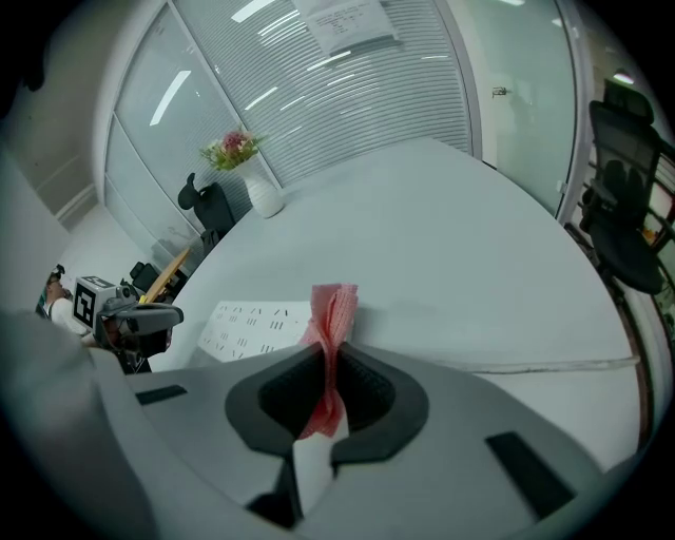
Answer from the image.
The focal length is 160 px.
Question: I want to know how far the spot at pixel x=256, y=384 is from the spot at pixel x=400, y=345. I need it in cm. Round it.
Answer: 12

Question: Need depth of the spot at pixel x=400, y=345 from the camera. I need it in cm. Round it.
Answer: 13

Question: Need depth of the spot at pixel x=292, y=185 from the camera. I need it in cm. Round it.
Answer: 85

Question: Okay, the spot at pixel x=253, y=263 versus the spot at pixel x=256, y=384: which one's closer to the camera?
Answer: spot at pixel x=256, y=384

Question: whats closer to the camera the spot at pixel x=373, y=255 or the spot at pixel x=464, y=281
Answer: spot at pixel x=464, y=281

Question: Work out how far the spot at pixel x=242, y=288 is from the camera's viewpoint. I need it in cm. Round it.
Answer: 30

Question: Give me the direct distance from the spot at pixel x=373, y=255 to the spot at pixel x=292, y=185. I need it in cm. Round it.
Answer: 83

